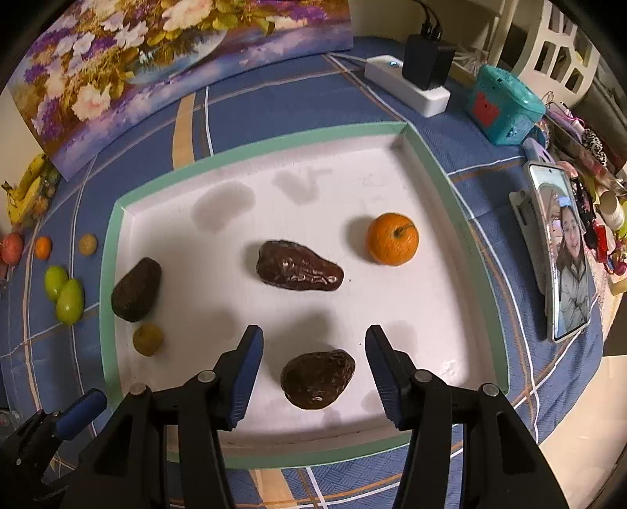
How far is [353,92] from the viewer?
232mm

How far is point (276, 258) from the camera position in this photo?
0.142 m

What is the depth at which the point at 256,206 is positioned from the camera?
18.8cm

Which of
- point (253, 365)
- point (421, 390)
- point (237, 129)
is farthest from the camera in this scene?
point (237, 129)

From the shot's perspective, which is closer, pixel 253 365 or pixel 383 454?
pixel 253 365

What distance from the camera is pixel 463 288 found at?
153 mm

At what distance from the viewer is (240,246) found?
17.8cm

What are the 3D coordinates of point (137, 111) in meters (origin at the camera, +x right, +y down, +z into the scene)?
(-0.282, -0.255, 0.247)

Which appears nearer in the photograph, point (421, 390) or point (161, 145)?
point (421, 390)

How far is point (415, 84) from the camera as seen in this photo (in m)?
0.196

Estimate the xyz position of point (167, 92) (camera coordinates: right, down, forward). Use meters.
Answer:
(-0.226, -0.276, 0.248)

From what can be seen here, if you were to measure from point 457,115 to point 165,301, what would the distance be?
37.5cm

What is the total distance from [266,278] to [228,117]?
210 mm

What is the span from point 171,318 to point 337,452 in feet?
0.506

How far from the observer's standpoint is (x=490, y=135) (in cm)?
19.5

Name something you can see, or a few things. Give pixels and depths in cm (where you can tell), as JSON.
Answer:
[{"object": "wrinkly dark brown avocado", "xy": [318, 379], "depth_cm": 12.1}, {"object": "propped-up smartphone", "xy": [564, 255]}]

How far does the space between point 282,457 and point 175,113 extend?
1.343 feet

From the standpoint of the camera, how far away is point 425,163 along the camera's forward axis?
170 mm
